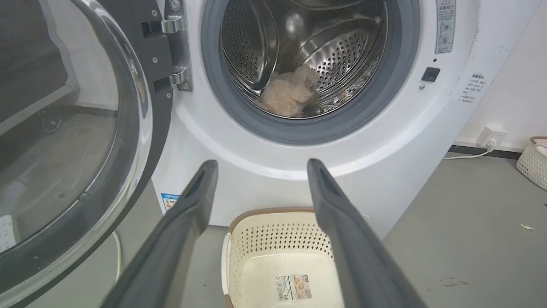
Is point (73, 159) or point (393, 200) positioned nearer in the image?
point (73, 159)

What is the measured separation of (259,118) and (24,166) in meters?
0.346

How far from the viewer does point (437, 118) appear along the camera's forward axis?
386 millimetres

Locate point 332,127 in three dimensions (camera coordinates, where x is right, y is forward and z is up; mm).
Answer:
(112, 435, 52)

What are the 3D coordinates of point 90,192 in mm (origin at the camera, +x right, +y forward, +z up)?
(-231, 273, -48)

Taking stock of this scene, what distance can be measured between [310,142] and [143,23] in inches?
13.02

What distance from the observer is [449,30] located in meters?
0.320

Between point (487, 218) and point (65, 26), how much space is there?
3.787 feet

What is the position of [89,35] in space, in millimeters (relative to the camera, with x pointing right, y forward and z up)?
(-163, 186, 105)

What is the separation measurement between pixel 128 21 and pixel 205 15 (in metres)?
0.114

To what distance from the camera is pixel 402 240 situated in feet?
2.198

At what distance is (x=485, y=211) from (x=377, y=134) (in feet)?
2.357

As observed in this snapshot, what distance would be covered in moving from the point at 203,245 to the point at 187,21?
521 millimetres

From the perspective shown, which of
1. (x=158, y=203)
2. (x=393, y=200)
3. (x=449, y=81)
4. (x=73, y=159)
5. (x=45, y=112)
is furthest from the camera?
(x=158, y=203)

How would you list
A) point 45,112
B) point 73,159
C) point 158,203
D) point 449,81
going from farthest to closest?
point 158,203 > point 449,81 > point 73,159 > point 45,112

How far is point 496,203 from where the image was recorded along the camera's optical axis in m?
0.830

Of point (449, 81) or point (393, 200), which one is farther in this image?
point (393, 200)

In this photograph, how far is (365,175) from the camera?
18.60 inches

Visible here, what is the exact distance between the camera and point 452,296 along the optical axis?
1.818 feet

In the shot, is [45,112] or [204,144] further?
[204,144]

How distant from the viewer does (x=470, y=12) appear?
29.8 centimetres

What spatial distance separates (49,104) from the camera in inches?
8.49

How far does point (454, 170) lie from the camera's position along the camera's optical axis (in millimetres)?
963
